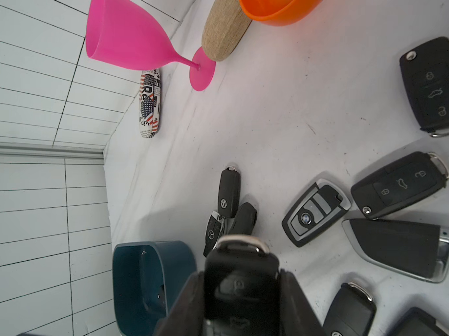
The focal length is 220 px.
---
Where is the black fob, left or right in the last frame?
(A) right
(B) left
A
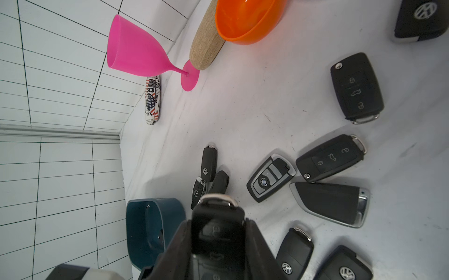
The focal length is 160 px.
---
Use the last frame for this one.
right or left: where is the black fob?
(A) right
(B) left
A
